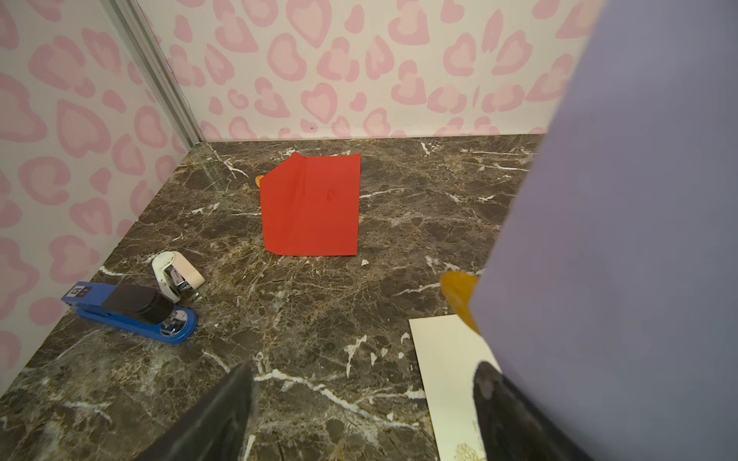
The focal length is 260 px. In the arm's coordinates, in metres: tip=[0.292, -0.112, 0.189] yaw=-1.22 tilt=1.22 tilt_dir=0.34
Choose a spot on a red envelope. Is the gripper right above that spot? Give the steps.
Red envelope: at (311, 188)
Going straight down, the gripper lands at: (358, 441)
Error right in the picture ~ -0.078 m
Error up in the picture ~ 0.313 m
Picture right, in the arm's axes = (cos(yaw), sin(yaw)) = (cos(-1.22), sin(-1.22)) = (0.344, -0.939)
Picture up, in the arm's axes = (-sin(yaw), cos(yaw)) = (0.939, 0.344)
Move = error right * picture right + error up * picture up = -0.078 * (0.344, -0.939) + 0.313 * (0.939, 0.344) = (0.267, 0.181) m
Goal = tip + move = (0.292, -0.112) + (0.267, 0.181) = (0.559, 0.069) m
Distance to move = sqrt(0.267**2 + 0.181**2) = 0.323 m
Lined up (within 0.02 m)? 0.323 >= 0.02, so no
